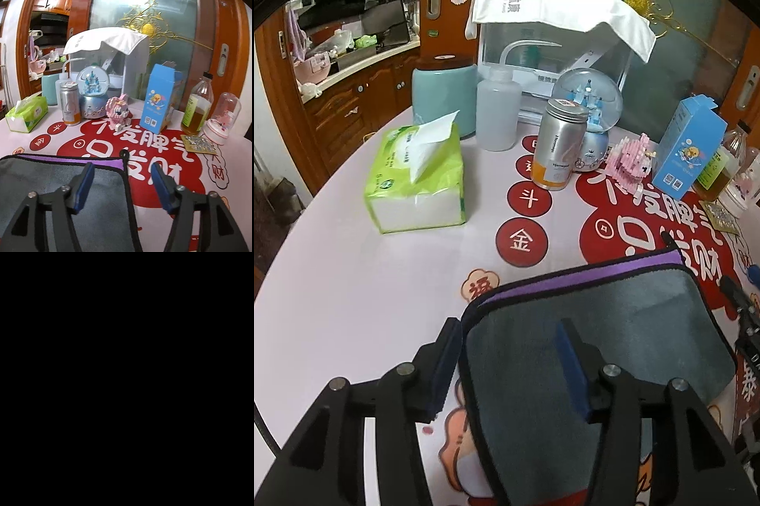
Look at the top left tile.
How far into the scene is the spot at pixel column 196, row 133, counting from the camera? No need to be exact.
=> Depth: 33 cm.
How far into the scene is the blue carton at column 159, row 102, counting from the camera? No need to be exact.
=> Depth: 28 cm.
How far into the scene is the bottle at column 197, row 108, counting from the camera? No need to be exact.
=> Depth: 29 cm.
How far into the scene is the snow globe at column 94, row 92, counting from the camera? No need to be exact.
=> Depth: 32 cm.
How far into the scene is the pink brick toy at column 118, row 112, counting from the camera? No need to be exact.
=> Depth: 30 cm.
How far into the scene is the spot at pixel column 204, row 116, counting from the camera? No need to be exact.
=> Depth: 30 cm.
